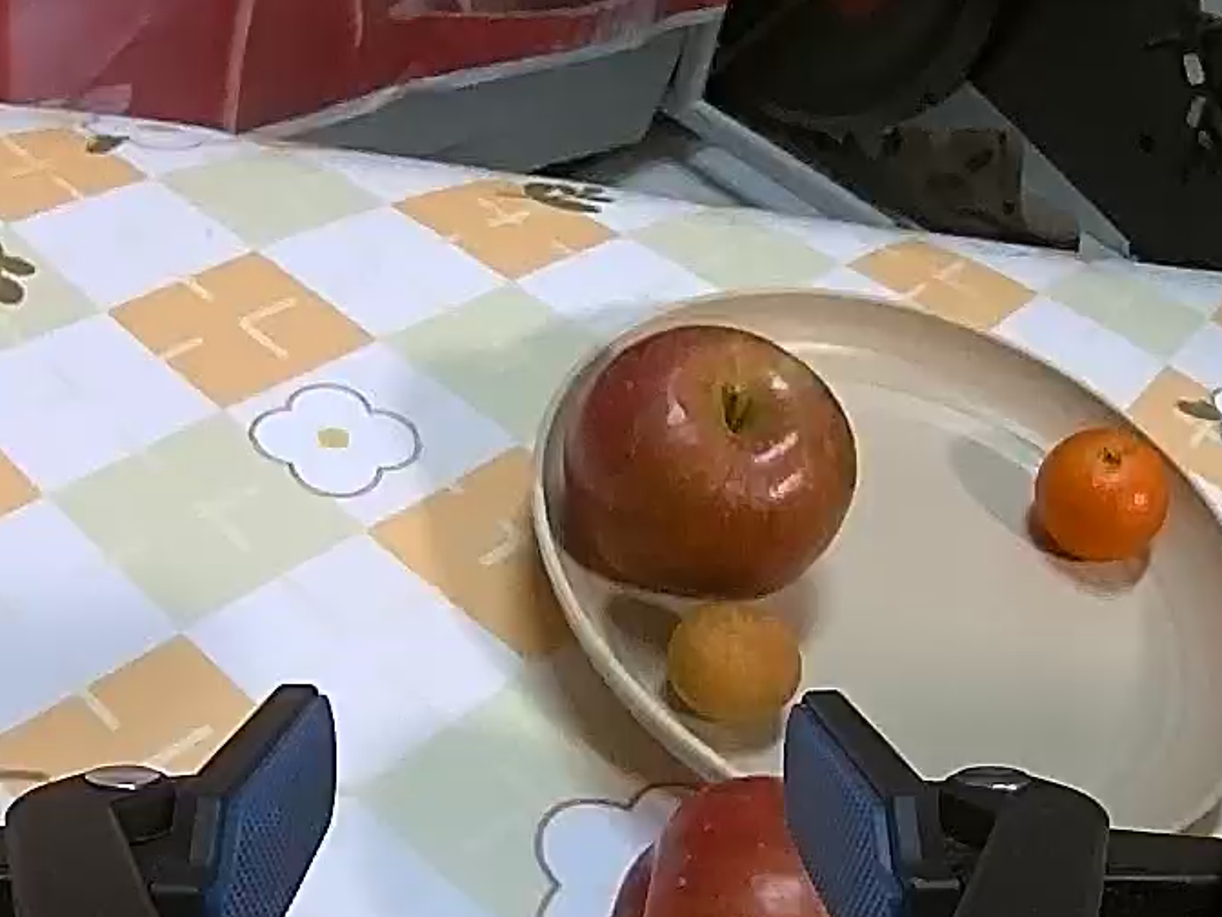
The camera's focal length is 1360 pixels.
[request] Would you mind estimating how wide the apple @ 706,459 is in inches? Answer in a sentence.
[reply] It measures about 2.6 in.
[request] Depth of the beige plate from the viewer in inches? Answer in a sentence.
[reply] It's roughly 12.9 in from the lens.
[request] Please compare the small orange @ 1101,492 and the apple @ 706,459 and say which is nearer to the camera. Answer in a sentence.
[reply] Pretty sure it's the apple.
